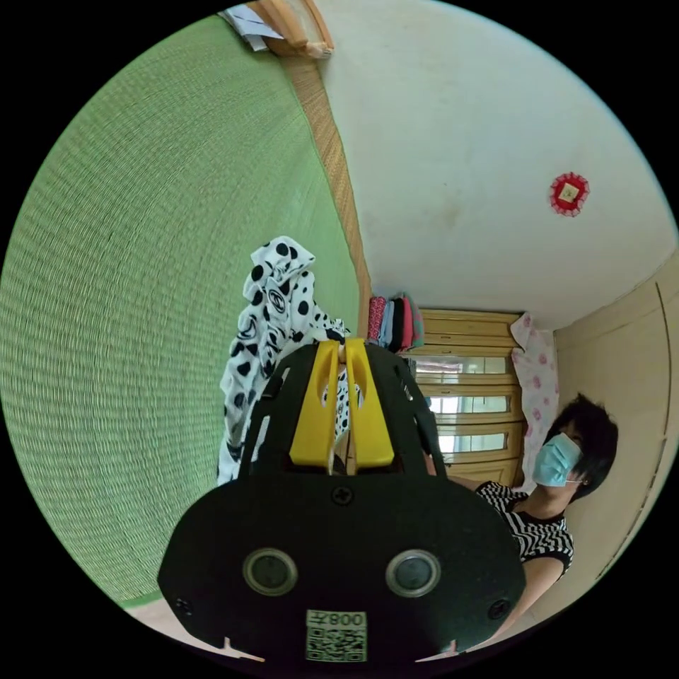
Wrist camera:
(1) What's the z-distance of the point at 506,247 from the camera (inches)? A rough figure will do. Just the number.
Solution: 36
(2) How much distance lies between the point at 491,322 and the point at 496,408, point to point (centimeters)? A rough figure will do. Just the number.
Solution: 90
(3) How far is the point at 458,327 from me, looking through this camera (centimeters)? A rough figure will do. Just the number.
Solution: 185
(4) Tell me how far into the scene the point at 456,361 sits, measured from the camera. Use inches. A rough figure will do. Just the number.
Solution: 71
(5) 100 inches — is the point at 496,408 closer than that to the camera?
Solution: Yes
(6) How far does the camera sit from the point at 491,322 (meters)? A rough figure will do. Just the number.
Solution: 1.78
